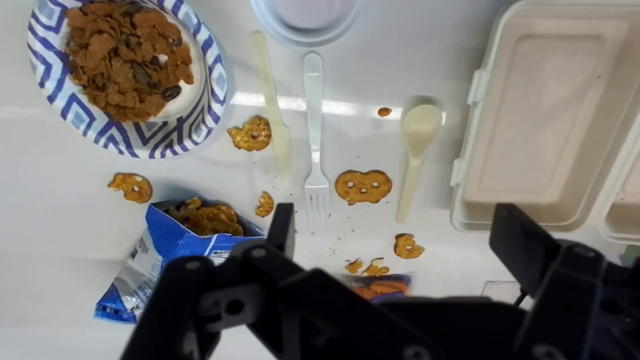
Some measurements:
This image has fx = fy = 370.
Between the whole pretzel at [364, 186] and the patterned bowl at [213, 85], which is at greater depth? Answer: the whole pretzel
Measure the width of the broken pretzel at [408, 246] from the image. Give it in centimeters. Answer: 3.3cm
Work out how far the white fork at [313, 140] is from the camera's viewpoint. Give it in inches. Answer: 14.3in
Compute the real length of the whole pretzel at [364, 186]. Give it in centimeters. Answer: 6.2cm
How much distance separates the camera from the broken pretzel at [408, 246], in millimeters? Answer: 442mm
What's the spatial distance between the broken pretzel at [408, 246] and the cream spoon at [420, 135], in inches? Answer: 5.8in
